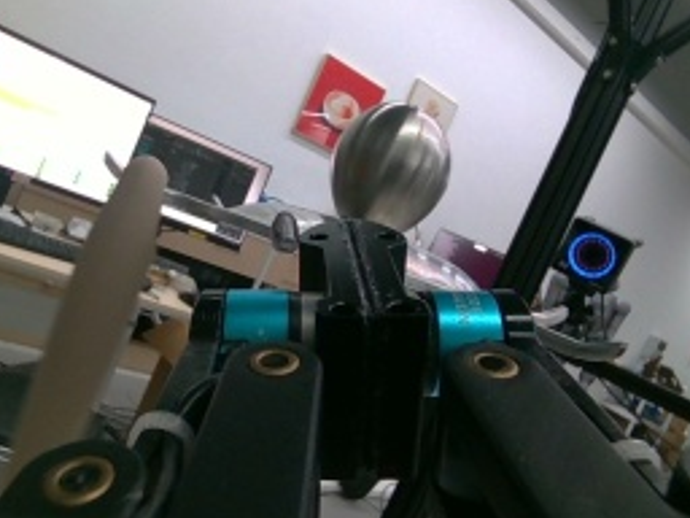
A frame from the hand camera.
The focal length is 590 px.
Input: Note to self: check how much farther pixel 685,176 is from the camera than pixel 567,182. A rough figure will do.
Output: roughly 385 cm
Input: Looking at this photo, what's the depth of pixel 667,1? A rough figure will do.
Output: roughly 143 cm
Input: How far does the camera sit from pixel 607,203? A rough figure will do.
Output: roughly 490 cm
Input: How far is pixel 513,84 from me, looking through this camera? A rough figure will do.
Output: roughly 386 cm
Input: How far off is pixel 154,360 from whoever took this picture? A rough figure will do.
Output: roughly 271 cm
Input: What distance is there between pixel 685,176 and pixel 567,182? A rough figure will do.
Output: roughly 457 cm
